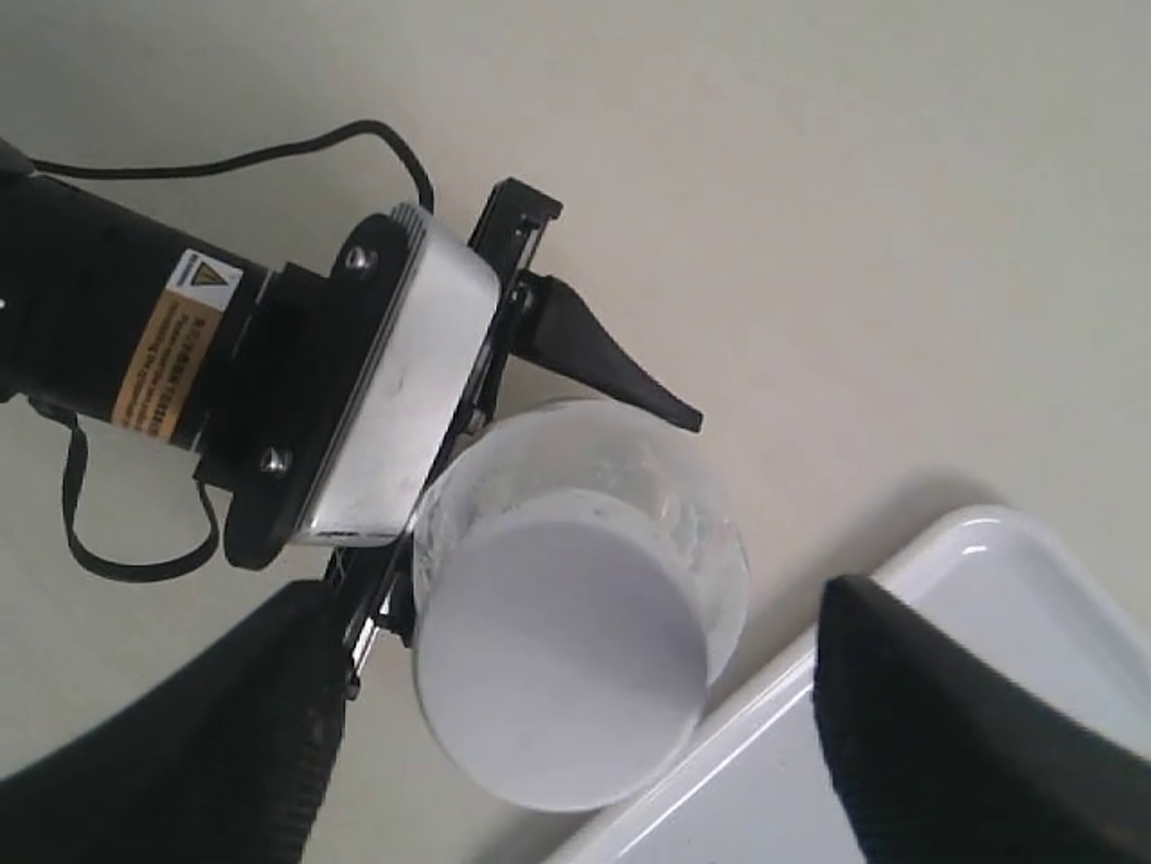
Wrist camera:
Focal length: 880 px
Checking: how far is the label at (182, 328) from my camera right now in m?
0.238
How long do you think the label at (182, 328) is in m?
0.052
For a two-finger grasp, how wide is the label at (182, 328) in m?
0.016
